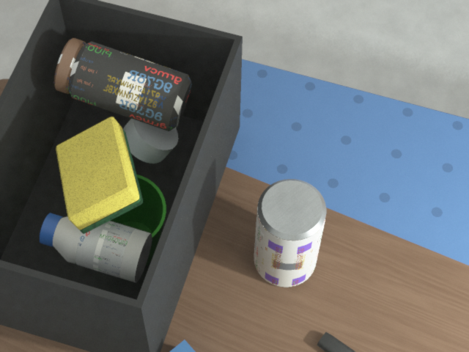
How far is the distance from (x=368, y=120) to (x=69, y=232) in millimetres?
397

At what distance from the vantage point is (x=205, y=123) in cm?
90.2

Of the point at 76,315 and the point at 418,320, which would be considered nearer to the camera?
the point at 76,315

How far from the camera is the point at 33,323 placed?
0.943 m

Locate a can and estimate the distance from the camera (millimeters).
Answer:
(289, 232), 901 millimeters

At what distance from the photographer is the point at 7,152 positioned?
954 millimetres

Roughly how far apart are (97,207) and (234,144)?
0.268 meters

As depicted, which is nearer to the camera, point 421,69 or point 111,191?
point 111,191

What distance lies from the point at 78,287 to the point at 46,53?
284 millimetres

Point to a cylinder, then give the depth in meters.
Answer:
[149, 141], 0.970 meters

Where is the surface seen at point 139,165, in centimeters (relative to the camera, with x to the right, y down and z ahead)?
(-10.6, -1.2, 107.1)

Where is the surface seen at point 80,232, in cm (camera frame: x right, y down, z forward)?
(-14.3, 5.2, 88.7)

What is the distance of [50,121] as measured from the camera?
1.052 meters

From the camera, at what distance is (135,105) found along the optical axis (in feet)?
3.077

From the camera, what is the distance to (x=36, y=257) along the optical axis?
3.331 ft

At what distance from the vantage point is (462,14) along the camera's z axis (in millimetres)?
2147

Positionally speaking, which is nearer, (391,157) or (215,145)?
(215,145)

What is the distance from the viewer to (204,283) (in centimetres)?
100.6

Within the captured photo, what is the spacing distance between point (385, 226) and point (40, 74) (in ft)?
1.316
